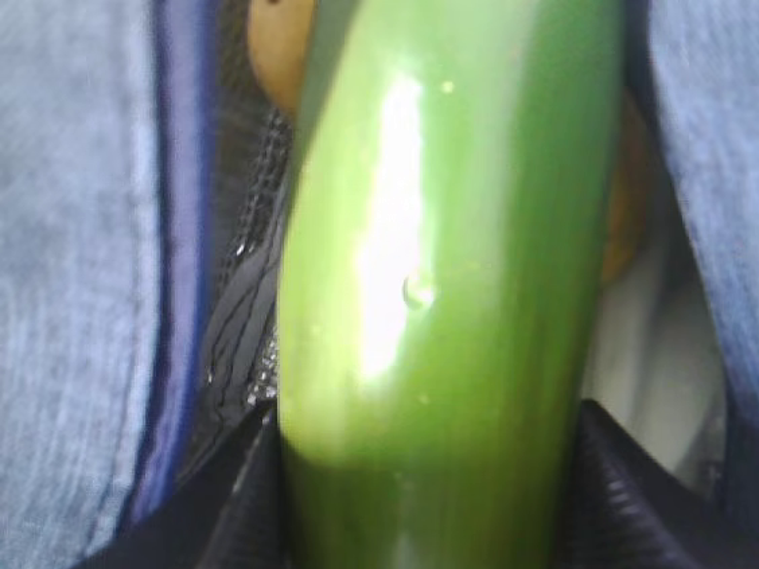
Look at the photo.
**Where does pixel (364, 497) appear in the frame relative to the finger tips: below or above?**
Below

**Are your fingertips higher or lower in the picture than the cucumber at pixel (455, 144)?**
Lower

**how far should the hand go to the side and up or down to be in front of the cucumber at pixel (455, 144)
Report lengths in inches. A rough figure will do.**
Right by 0 inches, up by 2 inches

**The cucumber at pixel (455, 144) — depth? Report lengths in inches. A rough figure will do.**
3 inches

